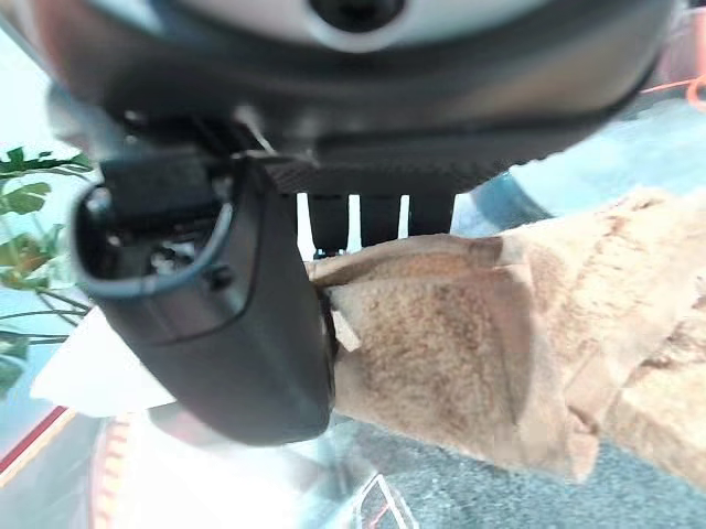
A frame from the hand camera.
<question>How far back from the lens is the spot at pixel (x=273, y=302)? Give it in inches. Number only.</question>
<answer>2.6</answer>
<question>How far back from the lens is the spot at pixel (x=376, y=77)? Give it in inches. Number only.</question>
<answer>1.7</answer>
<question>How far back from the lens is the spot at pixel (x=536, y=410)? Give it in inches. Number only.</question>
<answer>3.8</answer>
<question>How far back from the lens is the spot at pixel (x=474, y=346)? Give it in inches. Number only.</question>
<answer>3.9</answer>
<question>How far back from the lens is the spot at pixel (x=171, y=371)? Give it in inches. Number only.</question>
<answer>2.7</answer>
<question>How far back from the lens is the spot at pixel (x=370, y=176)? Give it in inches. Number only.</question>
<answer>3.1</answer>
